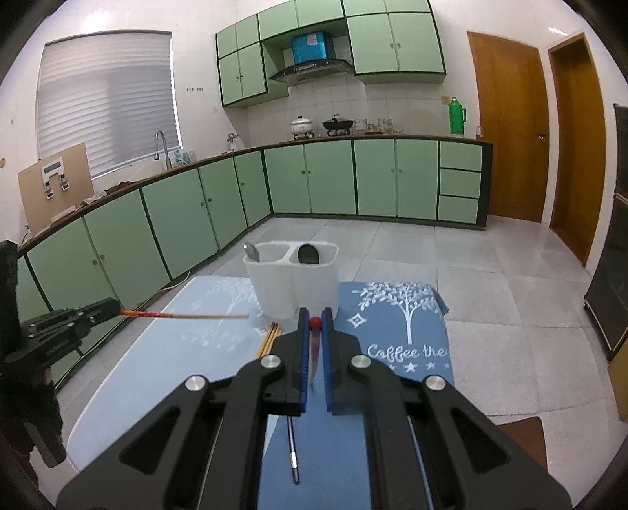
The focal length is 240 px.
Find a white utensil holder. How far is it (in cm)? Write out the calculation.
Pixel: (286, 284)
Edges: (251, 280), (338, 278)
Apparent size = sqrt((338 - 251)^2 + (280 - 278)^2) = 87 px
Physical size: about 14.5 cm
Depth = focal length * physical size / apparent size = 240 * 14.5 / 87 = 40.0 cm
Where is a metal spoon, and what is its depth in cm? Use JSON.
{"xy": [249, 248], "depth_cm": 41.0}
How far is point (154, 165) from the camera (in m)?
1.670
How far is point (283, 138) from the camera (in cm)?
265.2
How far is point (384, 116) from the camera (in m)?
2.096
